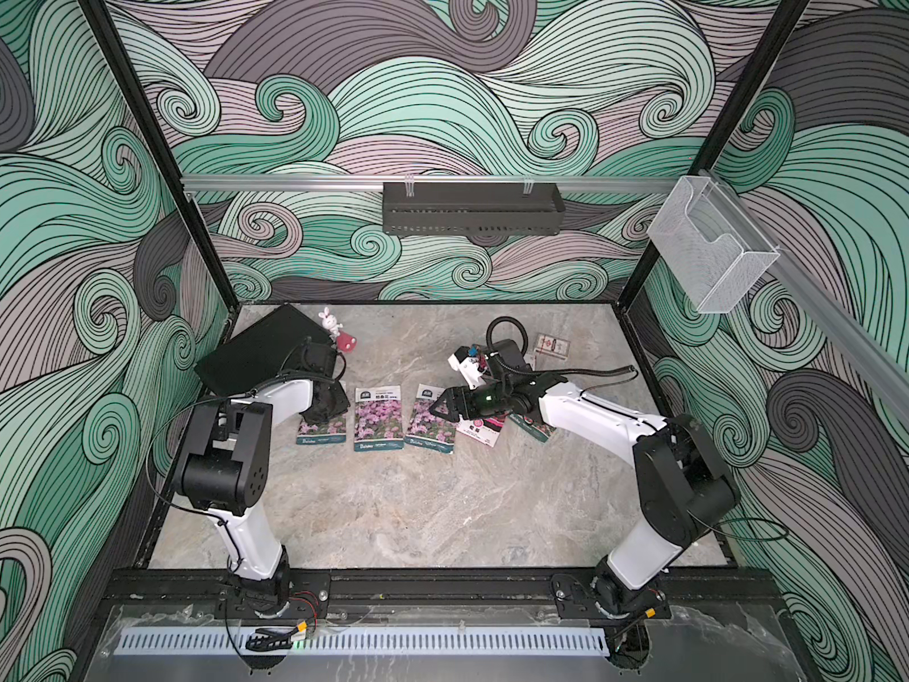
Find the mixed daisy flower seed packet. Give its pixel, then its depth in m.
(539, 431), 0.958 m
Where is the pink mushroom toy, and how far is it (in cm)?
(347, 342), 111.7 cm
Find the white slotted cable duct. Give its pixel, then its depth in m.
(173, 642), 0.711 m
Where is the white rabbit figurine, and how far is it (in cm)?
(329, 322), 108.8 cm
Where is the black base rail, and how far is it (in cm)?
(126, 595), 75.5 cm
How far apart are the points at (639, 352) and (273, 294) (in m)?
1.09
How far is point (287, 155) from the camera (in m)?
0.94
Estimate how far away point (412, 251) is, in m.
1.14
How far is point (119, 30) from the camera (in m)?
0.75
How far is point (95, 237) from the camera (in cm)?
73.7
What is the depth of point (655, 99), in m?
0.85
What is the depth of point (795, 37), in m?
0.73
